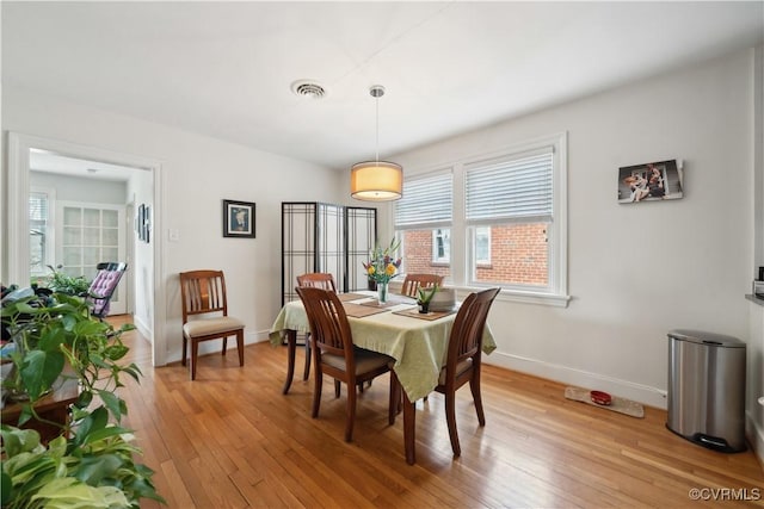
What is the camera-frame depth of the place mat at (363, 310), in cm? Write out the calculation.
Edge pixels: (342, 305), (385, 311)
Real size across the view ≈ 30.8 cm
Size in pixels = √((385 - 342)² + (311 - 305)²) = 43 px
Focal length ≈ 320 px
Distance = focal length × real size / size in pixels = 320 × 30.8 / 43 = 229.2 cm
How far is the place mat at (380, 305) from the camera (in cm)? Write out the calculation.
Edge pixels: (359, 303), (399, 305)
Real size across the view ≈ 30.6 cm
Size in pixels = √((399 - 359)² + (305 - 303)²) = 40 px
Distance = focal length × real size / size in pixels = 320 × 30.6 / 40 = 244.8 cm
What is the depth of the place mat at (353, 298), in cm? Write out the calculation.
Edge pixels: (338, 297), (369, 296)
Real size across the view ≈ 27.4 cm
Size in pixels = √((369 - 338)² + (297 - 296)²) = 31 px
Distance = focal length × real size / size in pixels = 320 × 27.4 / 31 = 282.8 cm
